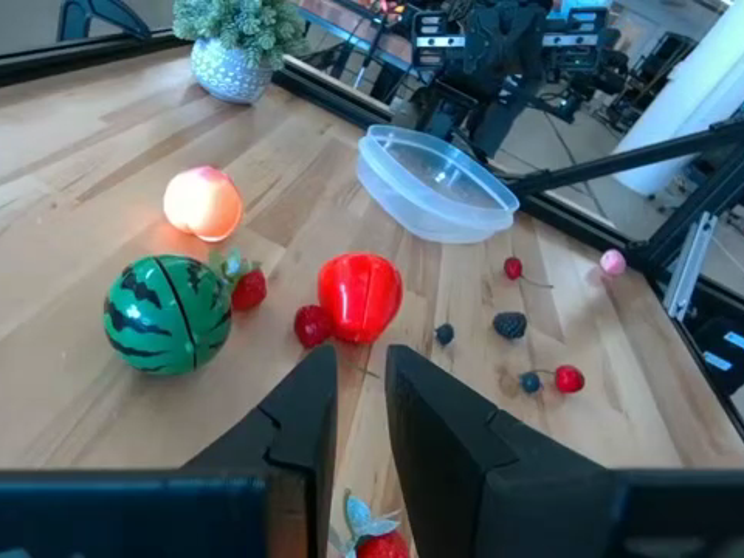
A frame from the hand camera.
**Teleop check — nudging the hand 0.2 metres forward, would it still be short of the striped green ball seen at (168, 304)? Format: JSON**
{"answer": false}

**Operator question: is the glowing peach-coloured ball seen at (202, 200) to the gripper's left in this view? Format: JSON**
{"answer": true}

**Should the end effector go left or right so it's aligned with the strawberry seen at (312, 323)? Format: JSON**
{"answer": "left"}

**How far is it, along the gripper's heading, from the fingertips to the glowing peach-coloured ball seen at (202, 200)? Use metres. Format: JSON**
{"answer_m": 0.240}

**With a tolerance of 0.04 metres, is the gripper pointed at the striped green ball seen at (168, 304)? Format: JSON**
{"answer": false}

